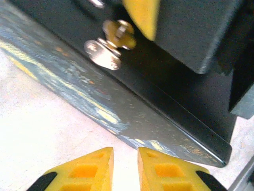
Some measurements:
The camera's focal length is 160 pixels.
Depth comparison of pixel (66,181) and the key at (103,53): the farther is the key at (103,53).
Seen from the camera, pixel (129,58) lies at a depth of 10 centimeters.
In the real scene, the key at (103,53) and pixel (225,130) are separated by 10 centimeters, point to point.
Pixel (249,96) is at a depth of 7 centimeters.
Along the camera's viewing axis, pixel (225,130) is 12 centimeters out.
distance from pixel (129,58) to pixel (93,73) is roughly 3 centimeters
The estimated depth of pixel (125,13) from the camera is 11 centimeters.
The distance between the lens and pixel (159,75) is 11 centimeters.
